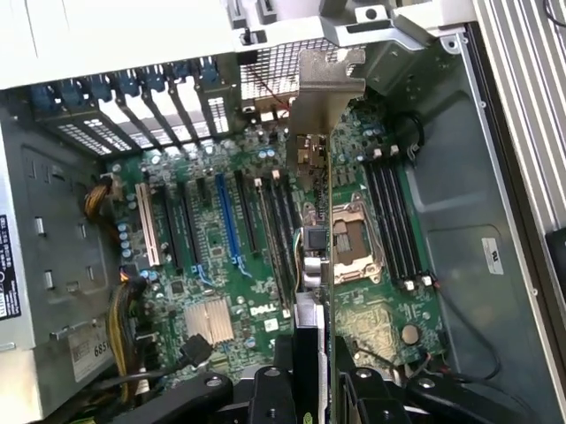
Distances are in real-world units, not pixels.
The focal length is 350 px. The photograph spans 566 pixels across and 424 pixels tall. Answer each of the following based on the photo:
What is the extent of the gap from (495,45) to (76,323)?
1.838 ft

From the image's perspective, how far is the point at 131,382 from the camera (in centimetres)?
28.0

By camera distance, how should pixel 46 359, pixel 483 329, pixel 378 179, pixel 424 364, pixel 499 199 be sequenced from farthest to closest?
pixel 378 179 > pixel 424 364 > pixel 483 329 > pixel 499 199 > pixel 46 359

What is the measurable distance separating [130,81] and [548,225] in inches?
19.55

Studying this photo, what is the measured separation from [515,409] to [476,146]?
0.718 ft

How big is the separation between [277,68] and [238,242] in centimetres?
17.8

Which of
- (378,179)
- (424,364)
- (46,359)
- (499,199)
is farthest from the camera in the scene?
(378,179)

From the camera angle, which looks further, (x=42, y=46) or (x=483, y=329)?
(x=42, y=46)

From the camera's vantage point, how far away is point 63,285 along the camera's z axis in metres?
0.256

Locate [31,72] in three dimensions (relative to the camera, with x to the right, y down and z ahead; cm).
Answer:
(-16.3, -9.3, 22.3)

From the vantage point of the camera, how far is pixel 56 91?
0.845 feet

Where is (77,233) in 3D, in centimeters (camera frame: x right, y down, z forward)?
(-17.6, 1.5, 29.7)

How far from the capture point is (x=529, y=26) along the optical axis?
0.452 meters

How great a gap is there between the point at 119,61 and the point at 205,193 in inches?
6.57

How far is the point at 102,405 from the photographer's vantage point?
29.1 centimetres

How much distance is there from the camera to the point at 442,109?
0.307m

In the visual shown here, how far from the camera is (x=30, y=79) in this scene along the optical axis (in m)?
0.223

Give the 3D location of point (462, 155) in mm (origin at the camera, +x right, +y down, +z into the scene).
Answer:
(150, -51, 288)

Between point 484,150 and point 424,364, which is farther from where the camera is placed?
point 424,364

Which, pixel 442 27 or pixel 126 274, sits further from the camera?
pixel 126 274

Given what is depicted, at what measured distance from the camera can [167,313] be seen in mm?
360

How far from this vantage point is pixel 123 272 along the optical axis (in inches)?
13.12

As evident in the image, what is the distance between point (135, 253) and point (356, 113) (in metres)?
0.290
